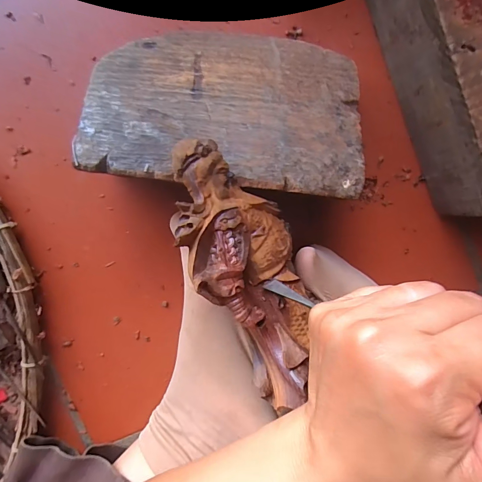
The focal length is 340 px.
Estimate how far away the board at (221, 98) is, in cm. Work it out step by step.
Edges: (84, 94), (360, 124)
Physical span ≈ 20.6 cm
Span in pixels = √((360 − 84)² + (124 − 94)²) = 278 px
Depth = focal length × physical span / span in pixels = 340 × 20.6 / 278 = 25.2 cm
